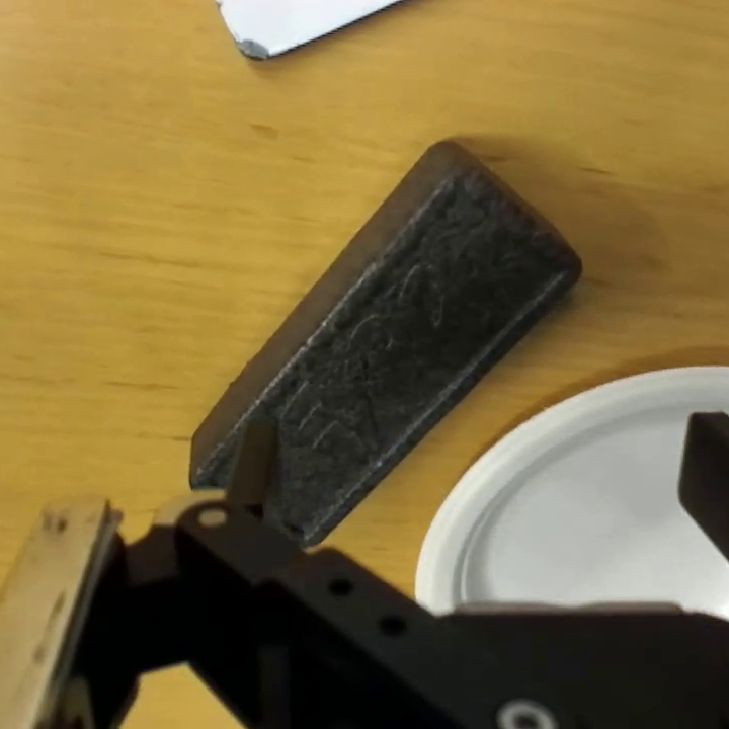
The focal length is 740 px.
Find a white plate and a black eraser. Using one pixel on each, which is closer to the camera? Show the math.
White plate: pixel (562, 530), depth ≈ 28.4 cm
Black eraser: pixel (455, 269), depth ≈ 20.3 cm
Comparison: 20.3 < 28.4
Closer: black eraser
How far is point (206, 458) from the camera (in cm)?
22.7
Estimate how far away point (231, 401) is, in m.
0.233
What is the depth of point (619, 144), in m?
0.213
